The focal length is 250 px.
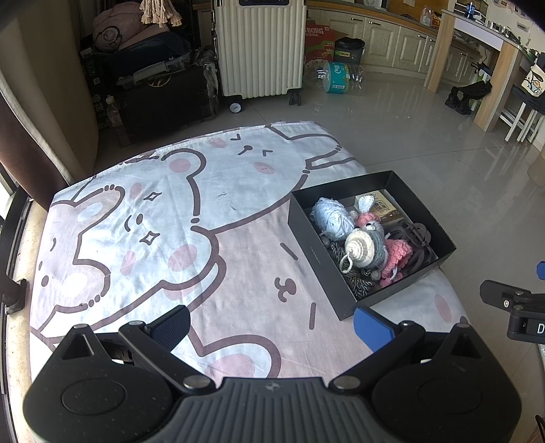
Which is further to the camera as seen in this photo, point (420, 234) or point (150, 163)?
point (150, 163)

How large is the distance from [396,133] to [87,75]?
4.590 ft

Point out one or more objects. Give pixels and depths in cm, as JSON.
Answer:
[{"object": "pale blue yarn ball", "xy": [332, 218], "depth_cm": 33.0}, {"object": "cartoon bear sheet", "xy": [153, 218], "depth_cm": 40.5}, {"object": "white suitcase", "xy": [261, 48], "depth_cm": 75.0}, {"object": "black open box", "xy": [318, 256], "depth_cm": 31.7}]

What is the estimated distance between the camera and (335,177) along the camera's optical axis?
46.7 centimetres

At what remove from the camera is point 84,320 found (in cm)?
30.2

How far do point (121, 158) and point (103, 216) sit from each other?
1.673 feet

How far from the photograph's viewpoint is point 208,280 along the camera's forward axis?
1.125 ft

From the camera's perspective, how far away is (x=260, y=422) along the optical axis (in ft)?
0.148

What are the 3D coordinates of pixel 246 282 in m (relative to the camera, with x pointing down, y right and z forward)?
(0.046, -0.033, 0.343)

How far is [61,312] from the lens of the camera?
1.006 ft

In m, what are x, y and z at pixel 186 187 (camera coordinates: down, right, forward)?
(-0.115, -0.159, 0.448)

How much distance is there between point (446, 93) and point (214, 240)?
221.4cm

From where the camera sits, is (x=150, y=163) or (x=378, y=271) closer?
(x=378, y=271)

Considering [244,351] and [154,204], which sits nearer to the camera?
[244,351]

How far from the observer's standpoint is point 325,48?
1.041 meters

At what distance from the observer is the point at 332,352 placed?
0.291 meters

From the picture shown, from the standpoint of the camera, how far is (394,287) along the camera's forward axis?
0.284m

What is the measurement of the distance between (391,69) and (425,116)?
761mm
